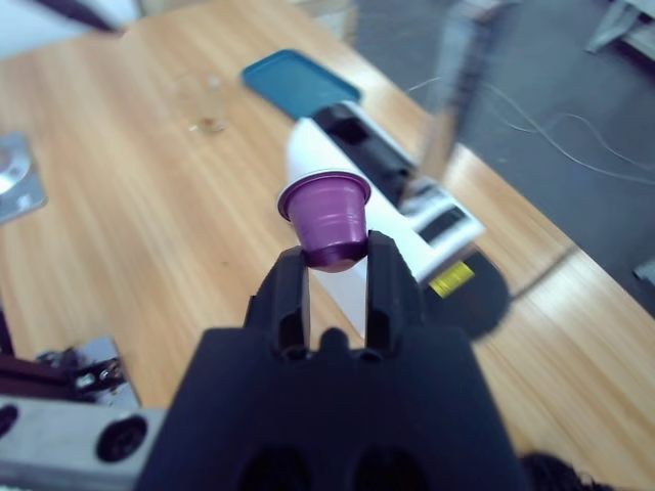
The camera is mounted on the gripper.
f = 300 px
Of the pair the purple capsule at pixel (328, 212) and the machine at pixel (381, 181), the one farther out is the machine.
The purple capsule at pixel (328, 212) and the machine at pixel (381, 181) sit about 177 mm from each other.
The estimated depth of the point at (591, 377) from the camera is 428 mm.
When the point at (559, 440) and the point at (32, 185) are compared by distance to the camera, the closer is the point at (559, 440).
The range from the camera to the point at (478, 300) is 281 mm.
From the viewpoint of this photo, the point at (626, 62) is 2412 mm away.
